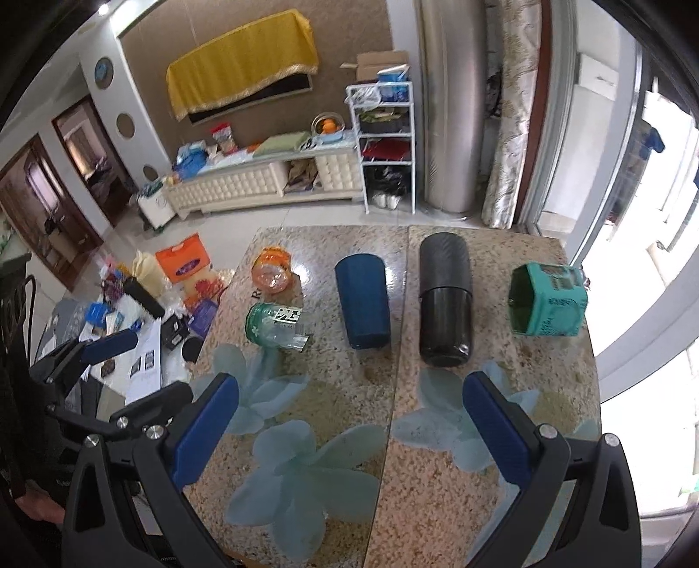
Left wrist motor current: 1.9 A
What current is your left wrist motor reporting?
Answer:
1.9 A
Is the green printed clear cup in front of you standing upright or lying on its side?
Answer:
It is lying on its side.
Does the black tumbler seen at (446, 306) lie beyond 20 cm of the camera?
Answer:
yes
So how far is the teal hexagonal tin seen at (548, 299) from the dark blue cup seen at (363, 302), in centimeters?
Answer:
Straight-line distance, the teal hexagonal tin seen at (548, 299) to the dark blue cup seen at (363, 302): 24.3 cm.
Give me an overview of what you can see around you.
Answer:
You are facing a speckled stone-look surface with pale blue flower designs, and several cups and containers are set out on it. To the left is a pile of assorted clutter, and beyond the surface are a long low cabinet with items on top and a white shelf rack. A yellow cloth is draped on the far wall, and bright light comes in from the right.
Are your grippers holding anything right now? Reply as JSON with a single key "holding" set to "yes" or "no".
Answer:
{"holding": "no"}
Looking at this photo, what's the depth of the dark blue cup seen at (363, 302), in centimeters?
Answer:
From the lens, the dark blue cup seen at (363, 302) is about 34.8 cm away.
